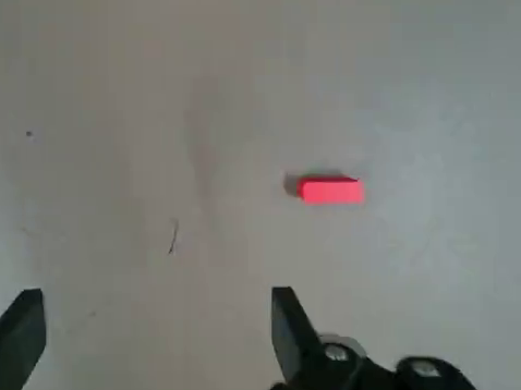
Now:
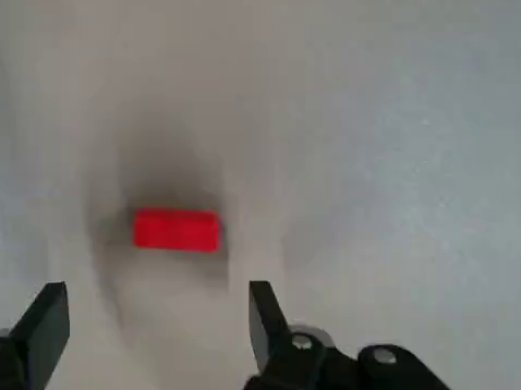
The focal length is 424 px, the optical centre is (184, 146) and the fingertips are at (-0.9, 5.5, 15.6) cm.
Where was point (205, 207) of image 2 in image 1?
[348, 174]
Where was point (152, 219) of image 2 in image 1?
[311, 185]
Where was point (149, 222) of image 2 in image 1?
[310, 187]
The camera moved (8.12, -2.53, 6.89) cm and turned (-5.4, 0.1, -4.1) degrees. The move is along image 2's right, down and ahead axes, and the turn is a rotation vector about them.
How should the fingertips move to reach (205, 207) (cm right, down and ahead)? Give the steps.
In image 1: (348, 174)
Lens distortion: small
With the camera's turn undone = (348, 174) rotated by (5.4, -0.1, 4.1) degrees = (346, 146)
Disparity in x = 346 − 205 = 141 px
Pixels from centre = 346 − 184 = 162 px
Depth = (focal length × move right − pixels from centre × move ahead) ÷ disparity = (424 × 8.12 − 162 × 6.89) ÷ 141 = (3442.88 − 1116.18) ÷ 141 = 2326.7 ÷ 141 = 16.5 cm
Right of the camera = (x − centre x) × depth ÷ focal length = (205 − 184) × 16.5 ÷ 424 = 0.8 cm
Down from the camera = (y − centre y) × depth ÷ focal length = (207 − 146) × 16.5 ÷ 424 = 2.4 cm
Offset = (right, down, depth) − fingertips = (0.8, 2.4, 16.5) − (-0.9, 5.5, 15.6) = (1.7, -3.1, 0.9) cm
Between the fingers? no
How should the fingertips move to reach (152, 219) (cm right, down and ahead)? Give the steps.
In image 1: (311, 185)
Lens distortion: small
With the camera's turn undone = (311, 185) rotated by (5.4, -0.1, 4.1) degrees = (308, 154)
Disparity in x = 308 − 152 = 156 px
Pixels from centre = 308 − 184 = 124 px
Depth = (focal length × move right − pixels from centre × move ahead) ÷ disparity = (424 × 8.12 − 124 × 6.89) ÷ 156 = (3442.88 − 854.36) ÷ 156 = 2588.52 ÷ 156 = 16.6 cm
Right of the camera = (x − centre x) × depth ÷ focal length = (152 − 184) × 16.6 ÷ 424 = -1.3 cm
Down from the camera = (y − centre y) × depth ÷ focal length = (219 − 146) × 16.6 ÷ 424 = 2.9 cm
Offset = (right, down, depth) − fingertips = (-1.3, 2.9, 16.6) − (-0.9, 5.5, 15.6) = (-0.4, -2.6, 1.0) cm
Between the fingers? no
